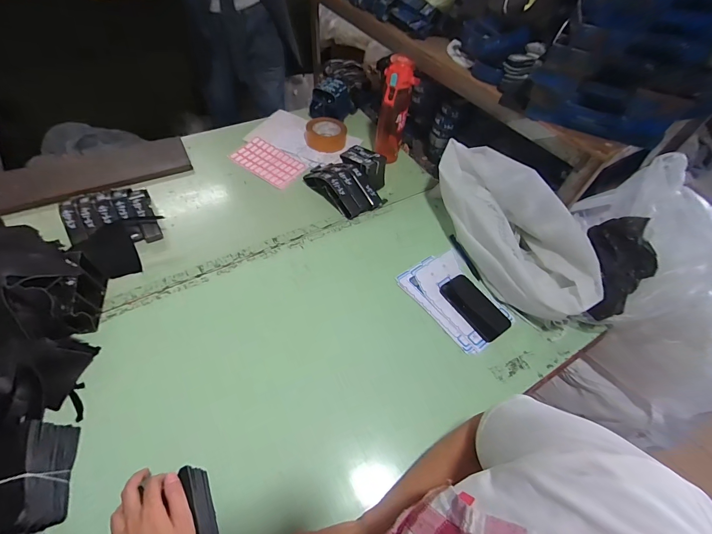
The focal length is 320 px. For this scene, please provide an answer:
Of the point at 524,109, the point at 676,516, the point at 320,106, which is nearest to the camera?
the point at 676,516

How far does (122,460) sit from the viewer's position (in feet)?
1.650

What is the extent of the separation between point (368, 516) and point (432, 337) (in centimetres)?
30.7

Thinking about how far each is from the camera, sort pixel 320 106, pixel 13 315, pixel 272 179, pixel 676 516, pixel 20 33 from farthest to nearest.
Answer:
pixel 20 33
pixel 320 106
pixel 272 179
pixel 13 315
pixel 676 516

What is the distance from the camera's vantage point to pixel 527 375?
0.606 meters

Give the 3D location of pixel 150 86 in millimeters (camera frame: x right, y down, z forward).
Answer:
(-1068, -938, 1686)

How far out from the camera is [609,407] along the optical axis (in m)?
0.749

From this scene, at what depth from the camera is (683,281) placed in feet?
1.955

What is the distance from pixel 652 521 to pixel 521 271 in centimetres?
48.4

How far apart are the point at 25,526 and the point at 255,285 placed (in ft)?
1.452

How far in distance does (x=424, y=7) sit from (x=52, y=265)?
3.197 feet

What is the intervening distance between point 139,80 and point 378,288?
181.6 cm

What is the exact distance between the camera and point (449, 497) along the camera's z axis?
280mm

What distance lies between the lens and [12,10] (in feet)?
4.448

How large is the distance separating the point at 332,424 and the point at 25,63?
6.977 ft

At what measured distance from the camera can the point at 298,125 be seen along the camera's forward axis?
3.360ft

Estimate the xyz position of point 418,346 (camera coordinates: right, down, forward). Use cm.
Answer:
(11.6, 14.9, 60.7)

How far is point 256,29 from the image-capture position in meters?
1.130

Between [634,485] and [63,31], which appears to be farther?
[63,31]

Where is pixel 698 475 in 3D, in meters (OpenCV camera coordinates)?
(1.179, 0.717, 1.117)

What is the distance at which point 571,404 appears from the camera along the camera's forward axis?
81.9 cm

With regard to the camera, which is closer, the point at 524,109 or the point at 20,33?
the point at 524,109
